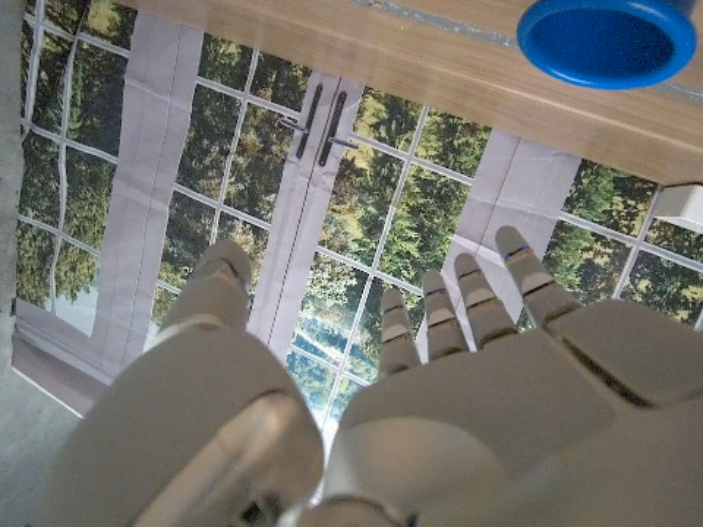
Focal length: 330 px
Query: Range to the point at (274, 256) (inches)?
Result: 26.2 in
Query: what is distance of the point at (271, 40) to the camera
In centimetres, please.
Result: 54.5 cm
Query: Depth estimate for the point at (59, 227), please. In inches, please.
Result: 33.1 in
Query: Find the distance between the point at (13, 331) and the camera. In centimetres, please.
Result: 96.0 cm
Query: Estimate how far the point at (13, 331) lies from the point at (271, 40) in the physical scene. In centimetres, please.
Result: 98.9 cm
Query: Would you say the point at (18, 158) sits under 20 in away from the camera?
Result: No
